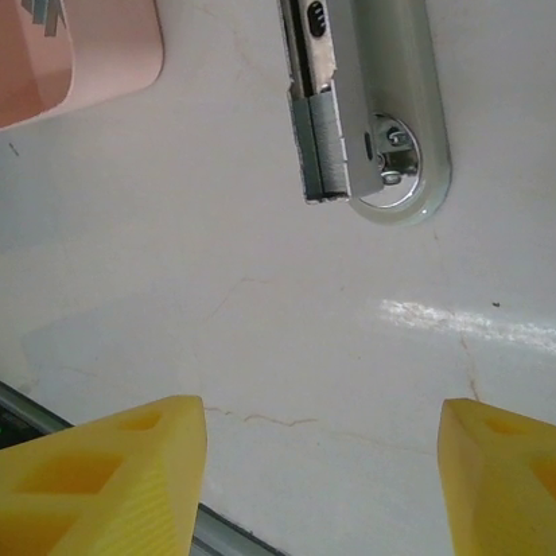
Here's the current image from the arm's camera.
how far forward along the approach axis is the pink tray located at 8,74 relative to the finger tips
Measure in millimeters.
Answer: 215 mm from the fingertips.
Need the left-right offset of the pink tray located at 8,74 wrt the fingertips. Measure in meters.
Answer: That's 0.165 m left.
